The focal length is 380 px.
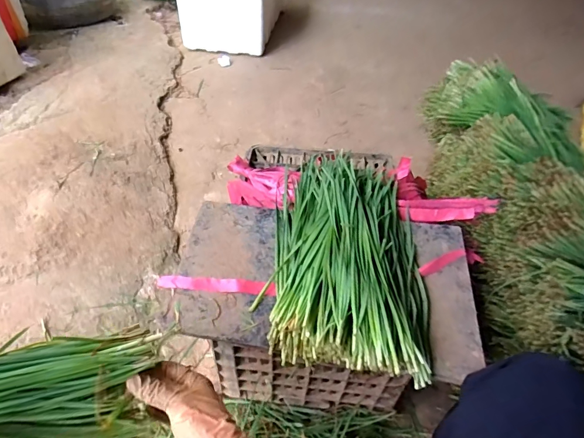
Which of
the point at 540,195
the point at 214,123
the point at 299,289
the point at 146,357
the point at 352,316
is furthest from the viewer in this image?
the point at 214,123

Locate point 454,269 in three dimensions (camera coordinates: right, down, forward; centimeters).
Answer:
(25.6, 8.0, 61.9)

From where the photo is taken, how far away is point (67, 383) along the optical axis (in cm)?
30.3

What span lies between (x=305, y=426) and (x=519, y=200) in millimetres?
541

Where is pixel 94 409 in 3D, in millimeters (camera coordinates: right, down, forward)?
(-166, 160, 310)

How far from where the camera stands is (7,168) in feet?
3.36

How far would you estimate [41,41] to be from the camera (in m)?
1.56

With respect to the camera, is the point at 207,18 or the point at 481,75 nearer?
the point at 481,75

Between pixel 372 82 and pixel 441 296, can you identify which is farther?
pixel 372 82

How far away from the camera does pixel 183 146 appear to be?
1262mm

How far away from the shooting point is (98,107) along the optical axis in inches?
50.57

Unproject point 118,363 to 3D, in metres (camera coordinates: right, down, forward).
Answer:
(-0.154, 0.128, 0.329)

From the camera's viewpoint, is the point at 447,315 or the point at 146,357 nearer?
the point at 146,357

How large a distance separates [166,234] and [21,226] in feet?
1.14

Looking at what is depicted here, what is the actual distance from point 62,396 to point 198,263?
32.2 centimetres

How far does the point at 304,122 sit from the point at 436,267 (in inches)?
34.91

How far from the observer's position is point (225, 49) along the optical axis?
1692 millimetres

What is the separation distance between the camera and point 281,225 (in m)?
0.66

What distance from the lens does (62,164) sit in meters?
1.06

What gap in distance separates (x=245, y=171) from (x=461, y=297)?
0.44 meters

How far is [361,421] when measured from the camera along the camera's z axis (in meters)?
0.70

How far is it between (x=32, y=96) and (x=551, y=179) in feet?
5.03

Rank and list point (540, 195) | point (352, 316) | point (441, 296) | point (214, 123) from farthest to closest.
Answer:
point (214, 123)
point (540, 195)
point (441, 296)
point (352, 316)
